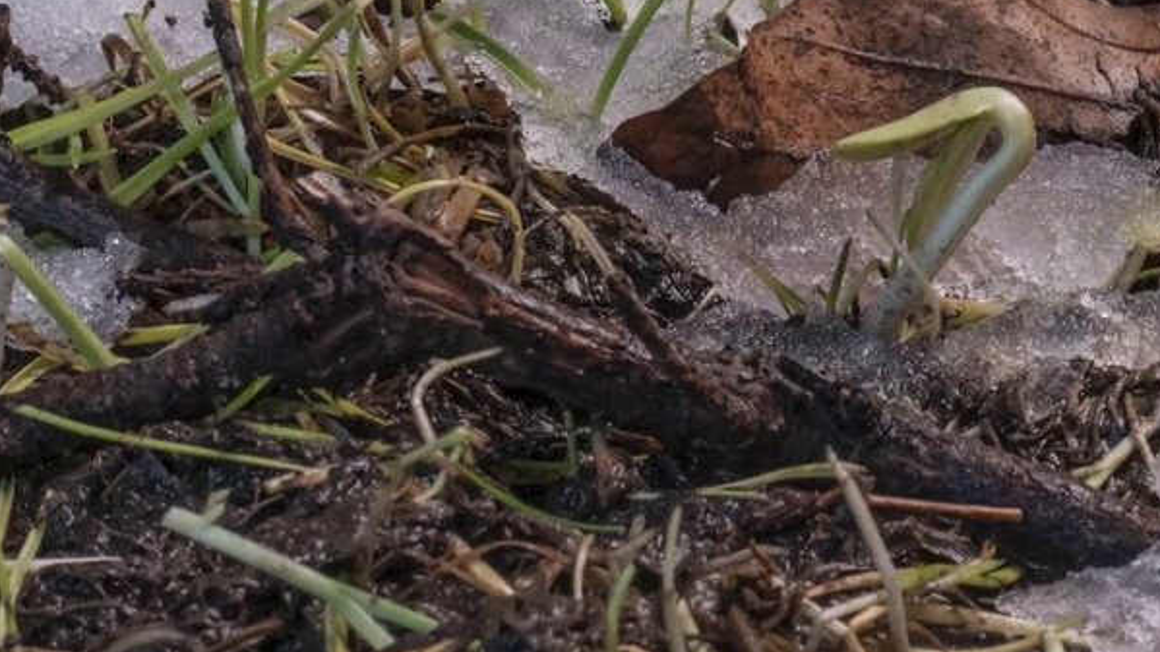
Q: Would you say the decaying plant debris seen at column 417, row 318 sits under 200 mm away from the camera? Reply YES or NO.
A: NO.
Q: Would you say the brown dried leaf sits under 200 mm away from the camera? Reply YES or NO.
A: NO.
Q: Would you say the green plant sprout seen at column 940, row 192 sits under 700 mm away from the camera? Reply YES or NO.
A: YES.
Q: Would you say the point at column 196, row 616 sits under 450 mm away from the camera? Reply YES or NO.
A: YES.
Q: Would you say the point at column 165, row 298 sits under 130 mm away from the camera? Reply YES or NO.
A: NO.
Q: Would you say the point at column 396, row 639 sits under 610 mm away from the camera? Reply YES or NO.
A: YES.
